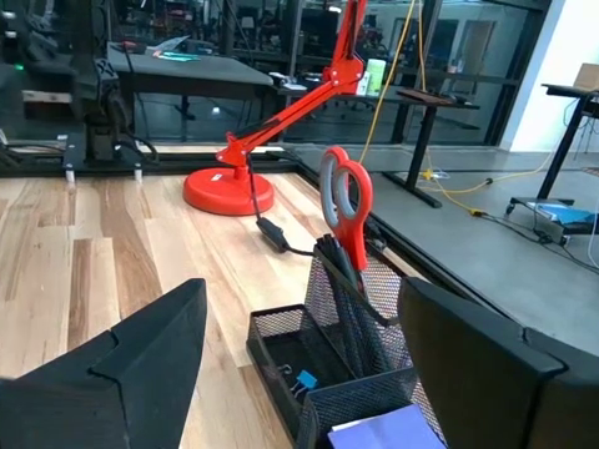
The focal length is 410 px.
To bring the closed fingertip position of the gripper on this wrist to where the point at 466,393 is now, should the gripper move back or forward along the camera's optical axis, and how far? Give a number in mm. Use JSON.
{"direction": "back", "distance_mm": 31}

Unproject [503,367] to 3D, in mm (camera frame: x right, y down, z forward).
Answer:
(34, 24, 69)

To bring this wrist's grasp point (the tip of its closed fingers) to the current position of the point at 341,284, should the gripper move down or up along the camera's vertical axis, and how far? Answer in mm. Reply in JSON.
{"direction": "down", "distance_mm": 31}

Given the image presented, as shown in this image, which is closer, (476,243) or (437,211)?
(476,243)

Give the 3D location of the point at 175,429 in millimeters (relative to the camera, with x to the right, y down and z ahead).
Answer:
(-25, 41, 79)

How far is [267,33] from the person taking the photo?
3.411 meters

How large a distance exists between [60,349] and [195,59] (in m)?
1.081

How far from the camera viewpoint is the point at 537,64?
506.8 centimetres

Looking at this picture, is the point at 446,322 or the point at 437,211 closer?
the point at 446,322

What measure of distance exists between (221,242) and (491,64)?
5.481 m

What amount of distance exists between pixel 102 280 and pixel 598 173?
5269 mm

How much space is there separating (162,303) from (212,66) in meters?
1.151

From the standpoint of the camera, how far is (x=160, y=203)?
1.982ft

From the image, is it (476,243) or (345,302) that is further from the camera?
(476,243)

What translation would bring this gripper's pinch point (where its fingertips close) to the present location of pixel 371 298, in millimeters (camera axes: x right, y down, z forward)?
(55, 42, 225)

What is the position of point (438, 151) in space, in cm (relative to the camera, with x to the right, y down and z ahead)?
(165.1, -87.3, 494.9)

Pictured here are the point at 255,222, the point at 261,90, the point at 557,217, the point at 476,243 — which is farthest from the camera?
the point at 557,217

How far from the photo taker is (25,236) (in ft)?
1.518

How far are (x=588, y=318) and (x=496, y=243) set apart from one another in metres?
0.766

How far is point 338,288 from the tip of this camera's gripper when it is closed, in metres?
0.236

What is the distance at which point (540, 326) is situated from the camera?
202.3cm

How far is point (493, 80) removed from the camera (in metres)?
5.010

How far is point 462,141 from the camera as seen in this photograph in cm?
541.2

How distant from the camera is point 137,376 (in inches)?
2.39

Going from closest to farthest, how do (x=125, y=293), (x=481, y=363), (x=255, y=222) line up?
(x=481, y=363) < (x=125, y=293) < (x=255, y=222)

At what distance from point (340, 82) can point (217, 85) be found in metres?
0.467

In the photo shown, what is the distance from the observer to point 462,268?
240.9cm
